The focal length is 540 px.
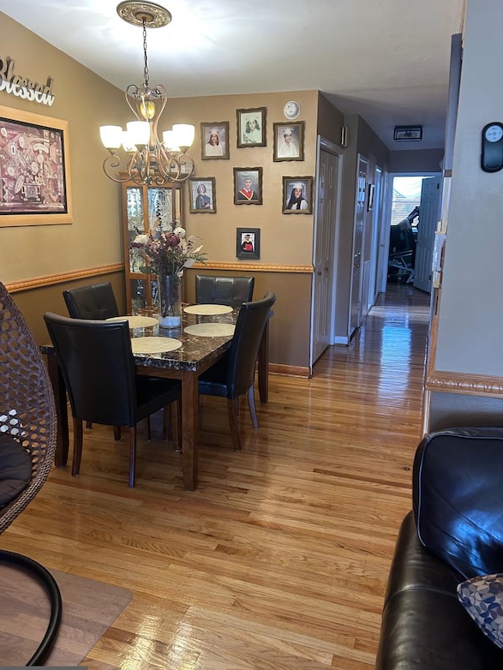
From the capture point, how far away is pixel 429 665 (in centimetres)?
106

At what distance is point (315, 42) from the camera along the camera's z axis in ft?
11.3

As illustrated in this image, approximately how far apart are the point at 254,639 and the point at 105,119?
399cm

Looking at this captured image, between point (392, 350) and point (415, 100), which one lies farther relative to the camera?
point (392, 350)

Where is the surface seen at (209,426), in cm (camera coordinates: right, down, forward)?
(-29, 62, 365)

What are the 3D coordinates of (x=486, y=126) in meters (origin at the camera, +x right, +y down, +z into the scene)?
(0.71, -0.63, 1.65)

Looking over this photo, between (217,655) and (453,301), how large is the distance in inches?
55.3

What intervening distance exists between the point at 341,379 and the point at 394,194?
25.9 feet

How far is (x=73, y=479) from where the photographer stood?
114 inches

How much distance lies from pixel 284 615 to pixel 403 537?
2.30 ft

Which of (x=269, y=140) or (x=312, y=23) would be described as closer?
(x=312, y=23)

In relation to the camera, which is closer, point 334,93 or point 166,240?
point 166,240

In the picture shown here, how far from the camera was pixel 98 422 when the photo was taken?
2771mm

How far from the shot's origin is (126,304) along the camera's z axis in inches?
194

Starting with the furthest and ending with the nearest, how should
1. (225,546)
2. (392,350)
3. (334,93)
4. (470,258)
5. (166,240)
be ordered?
(392,350)
(334,93)
(166,240)
(225,546)
(470,258)

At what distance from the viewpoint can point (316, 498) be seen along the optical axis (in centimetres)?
273

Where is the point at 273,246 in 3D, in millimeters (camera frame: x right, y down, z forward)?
(189, -754, 4573)

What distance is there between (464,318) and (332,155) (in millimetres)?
3602

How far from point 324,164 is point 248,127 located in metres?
0.73

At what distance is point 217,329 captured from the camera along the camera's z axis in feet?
10.7

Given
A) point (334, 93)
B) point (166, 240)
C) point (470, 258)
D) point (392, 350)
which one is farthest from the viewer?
point (392, 350)

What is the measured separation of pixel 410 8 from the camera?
117 inches

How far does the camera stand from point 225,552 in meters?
2.29
